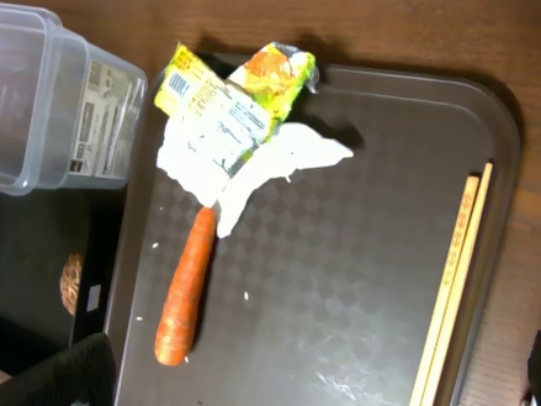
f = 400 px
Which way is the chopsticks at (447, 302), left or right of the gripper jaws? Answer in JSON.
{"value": "right"}

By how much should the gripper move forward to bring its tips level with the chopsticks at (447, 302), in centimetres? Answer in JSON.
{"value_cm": 14.4}

